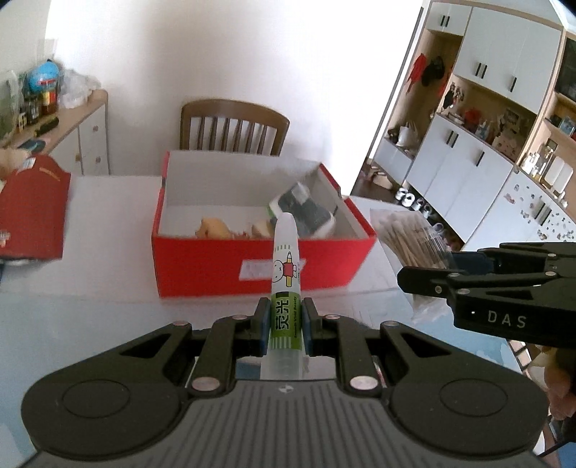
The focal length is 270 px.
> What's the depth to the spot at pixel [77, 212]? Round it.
Estimated at 15 in.
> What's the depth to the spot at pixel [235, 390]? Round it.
Estimated at 2 in.
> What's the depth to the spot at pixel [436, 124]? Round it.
Estimated at 82 in.
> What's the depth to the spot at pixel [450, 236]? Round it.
Estimated at 82 in.
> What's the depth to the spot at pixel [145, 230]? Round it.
Estimated at 15 in.
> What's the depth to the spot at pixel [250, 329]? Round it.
Estimated at 4 in.
